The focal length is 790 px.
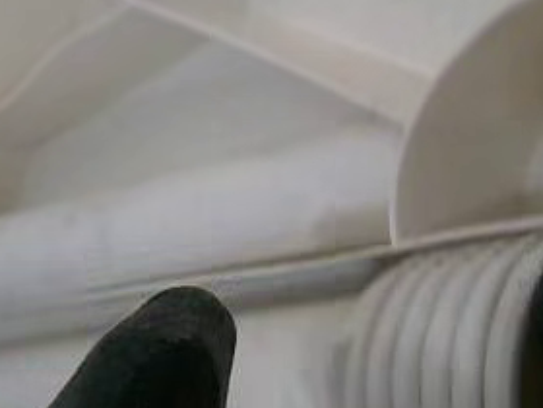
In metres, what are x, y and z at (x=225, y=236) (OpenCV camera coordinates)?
(-0.008, 0.005, 0.137)

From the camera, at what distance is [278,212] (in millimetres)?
130

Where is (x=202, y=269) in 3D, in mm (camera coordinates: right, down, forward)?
(-12, 11, 138)

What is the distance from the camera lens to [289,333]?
4.84 inches

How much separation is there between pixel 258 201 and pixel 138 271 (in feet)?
0.100

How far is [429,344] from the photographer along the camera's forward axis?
0.090 meters

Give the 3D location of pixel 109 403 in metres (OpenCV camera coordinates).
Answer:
(-0.015, 0.018, 0.073)

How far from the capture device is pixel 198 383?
0.082m

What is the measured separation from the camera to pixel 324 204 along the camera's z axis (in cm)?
12.4

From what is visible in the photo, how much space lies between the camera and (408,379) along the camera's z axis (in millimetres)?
91

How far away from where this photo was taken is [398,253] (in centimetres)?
10.9

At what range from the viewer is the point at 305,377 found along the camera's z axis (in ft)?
0.378

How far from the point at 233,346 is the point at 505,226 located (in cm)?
3.7

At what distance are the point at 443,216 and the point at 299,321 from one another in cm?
3.0

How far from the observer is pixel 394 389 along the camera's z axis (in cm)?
9.3

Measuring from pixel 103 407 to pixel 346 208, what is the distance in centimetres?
5.9
